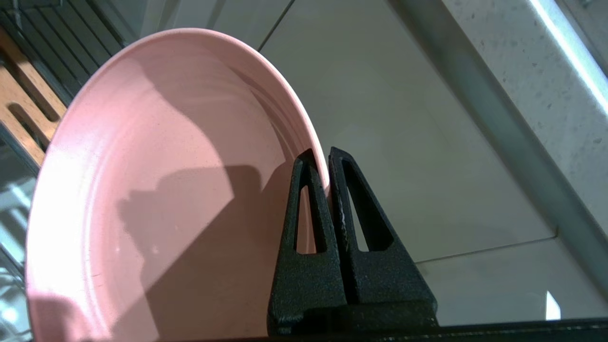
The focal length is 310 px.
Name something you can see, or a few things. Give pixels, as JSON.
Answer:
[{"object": "pink plate", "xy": [157, 189]}, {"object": "wooden slotted strip", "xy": [23, 109]}]

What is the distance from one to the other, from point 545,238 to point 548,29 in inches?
7.24

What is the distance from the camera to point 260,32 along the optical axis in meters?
0.350

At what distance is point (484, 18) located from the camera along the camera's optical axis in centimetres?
21.2

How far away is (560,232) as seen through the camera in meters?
0.270

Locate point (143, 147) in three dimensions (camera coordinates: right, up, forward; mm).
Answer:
(-105, 17, 201)

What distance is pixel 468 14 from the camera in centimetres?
21.7

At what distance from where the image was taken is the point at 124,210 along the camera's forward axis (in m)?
0.204

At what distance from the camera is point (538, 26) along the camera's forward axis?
0.199m

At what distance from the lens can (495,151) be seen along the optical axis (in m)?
0.268

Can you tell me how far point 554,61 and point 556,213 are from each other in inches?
5.30

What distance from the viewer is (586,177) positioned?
8.70 inches

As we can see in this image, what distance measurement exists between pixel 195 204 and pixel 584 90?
0.260m

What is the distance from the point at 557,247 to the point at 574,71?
16.3 cm

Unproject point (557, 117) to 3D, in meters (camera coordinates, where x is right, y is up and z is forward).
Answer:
(0.177, 0.040, 0.214)
